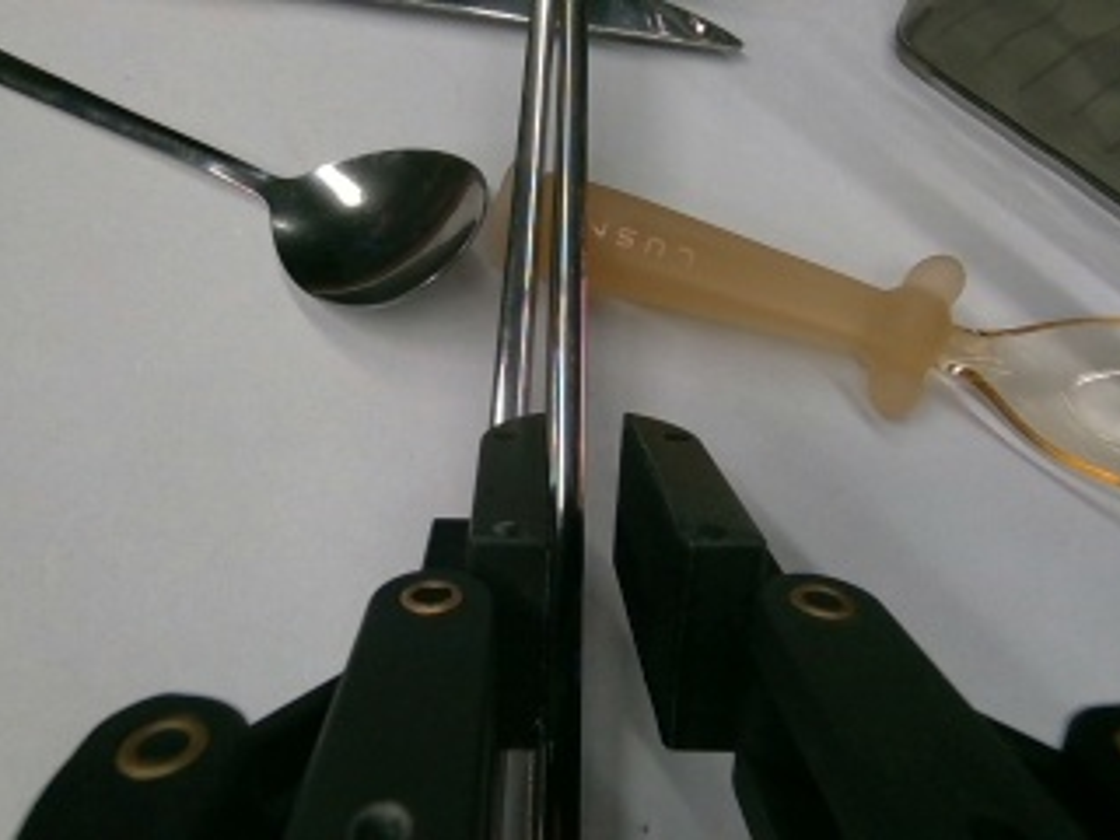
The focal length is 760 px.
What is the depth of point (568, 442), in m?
0.100
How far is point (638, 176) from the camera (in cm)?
15.2
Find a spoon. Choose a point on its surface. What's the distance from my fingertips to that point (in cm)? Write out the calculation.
Where the fingertips would meet: pixel (567, 464), depth: about 11.2 cm
Spoon: pixel (1118, 390), depth: about 12.5 cm
Ahead = object depth - fingertip depth = 12.5 - 11.2 = 1.3 cm
Right of the fingertips: about 9.3 cm
Down from the fingertips: about -1.2 cm
Straight-line distance = sqrt(ahead^2 + right^2 + down^2) = sqrt(1.3^2 + 9.3^2 + (-1.2)^2) = 9.5 cm
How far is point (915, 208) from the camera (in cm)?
14.5
